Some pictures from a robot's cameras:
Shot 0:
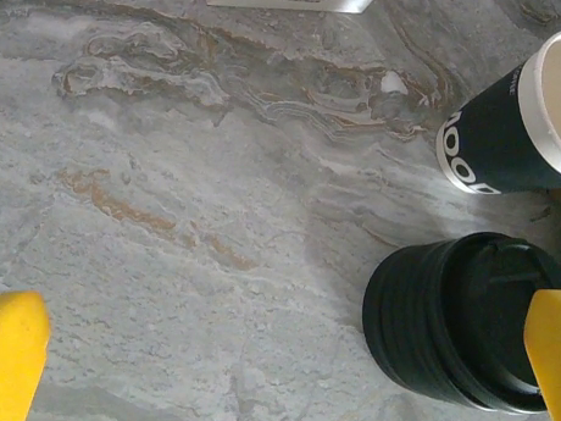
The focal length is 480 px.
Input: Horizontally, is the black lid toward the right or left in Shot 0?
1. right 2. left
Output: 1
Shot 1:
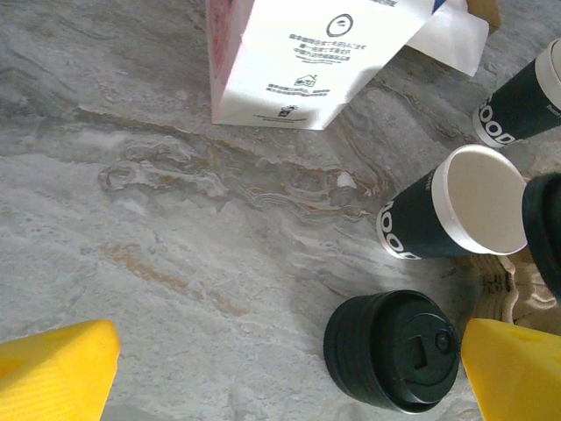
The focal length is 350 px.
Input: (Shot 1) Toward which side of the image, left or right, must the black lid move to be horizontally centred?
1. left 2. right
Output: 1
